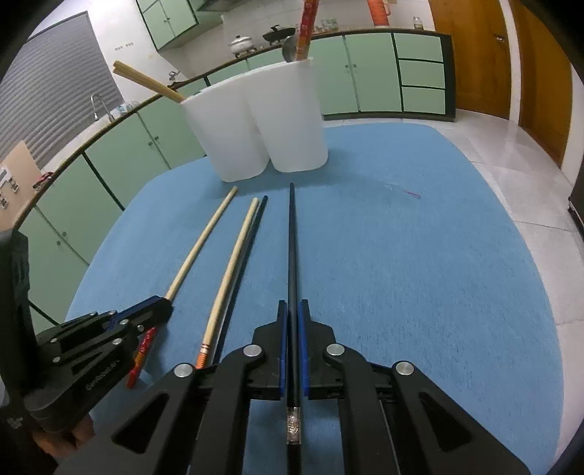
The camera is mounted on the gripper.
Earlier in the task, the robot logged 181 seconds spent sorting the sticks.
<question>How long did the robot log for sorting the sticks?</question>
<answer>181 seconds</answer>
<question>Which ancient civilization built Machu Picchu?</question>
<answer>The Inca</answer>
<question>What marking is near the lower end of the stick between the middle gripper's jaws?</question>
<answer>It has a shiny silvery band near its lower end.</answer>
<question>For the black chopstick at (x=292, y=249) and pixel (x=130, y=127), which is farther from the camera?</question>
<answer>pixel (x=130, y=127)</answer>
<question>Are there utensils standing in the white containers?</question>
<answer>Yes, there are.</answer>
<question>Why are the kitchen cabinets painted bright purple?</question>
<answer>They aren't purple; they're pale green.</answer>
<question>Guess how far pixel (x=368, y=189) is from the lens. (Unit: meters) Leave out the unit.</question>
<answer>0.195</answer>
